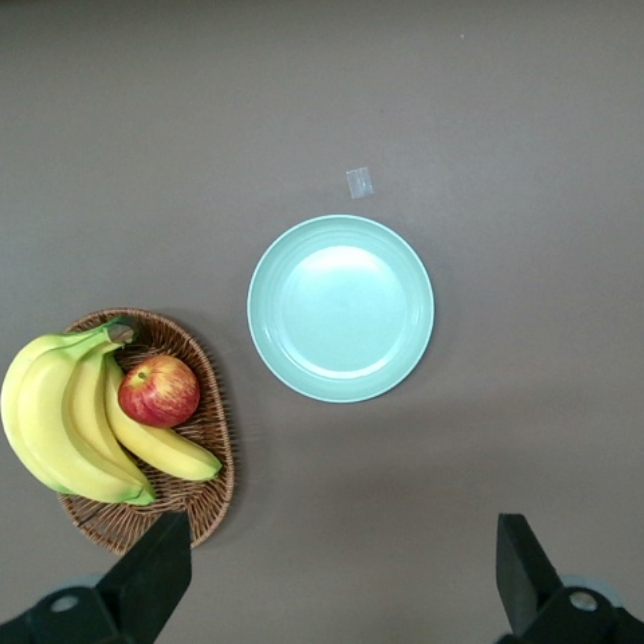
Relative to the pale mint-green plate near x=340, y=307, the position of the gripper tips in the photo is lower.
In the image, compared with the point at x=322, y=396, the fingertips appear lower.
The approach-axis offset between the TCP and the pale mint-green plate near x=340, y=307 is 408 mm.
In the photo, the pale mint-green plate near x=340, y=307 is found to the left of the gripper.
